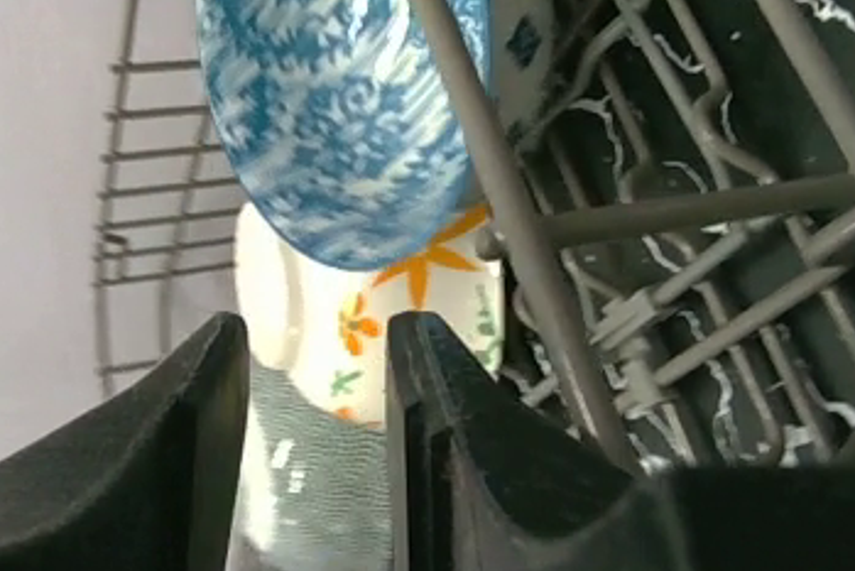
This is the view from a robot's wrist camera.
> Find the left/right offset of the orange-green floral bowl at (314, 317) relative to the tips of the gripper. I need it in cm.
0.7 cm to the left
> Forward gap along the approach axis between gripper tips and the orange-green floral bowl at (314, 317)?
[1] 16.2 cm [2] 5.5 cm [3] 7.8 cm [4] 11.3 cm
[3]
> The blue bowl at (336, 126): still ahead of the fingertips after they advance 8 cm in the direction they face?
[1] No [2] Yes
[2]
> Are you pointing at the blue bowl at (336, 126) closely enough that the miss is under 3 cm?
[1] No [2] Yes
[1]
